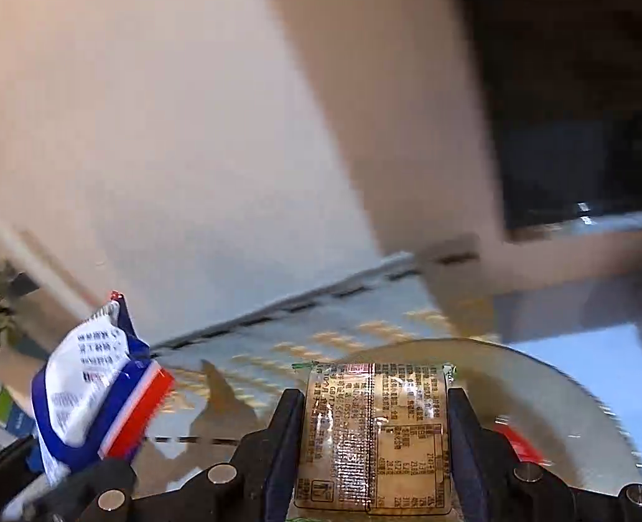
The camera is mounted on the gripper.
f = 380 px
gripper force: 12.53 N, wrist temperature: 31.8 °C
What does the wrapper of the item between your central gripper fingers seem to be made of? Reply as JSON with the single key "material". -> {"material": "clear plastic"}
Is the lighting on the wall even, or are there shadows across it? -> Uneven, with shadows
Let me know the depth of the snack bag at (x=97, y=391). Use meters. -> Approx. 0.123 meters
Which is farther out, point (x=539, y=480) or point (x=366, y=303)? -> Point (x=366, y=303)
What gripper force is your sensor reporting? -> 12.53 N
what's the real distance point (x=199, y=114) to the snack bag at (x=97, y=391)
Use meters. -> Approx. 0.197 meters
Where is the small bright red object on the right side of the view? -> In the round bowl or dish
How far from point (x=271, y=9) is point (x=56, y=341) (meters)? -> Approx. 0.615 meters
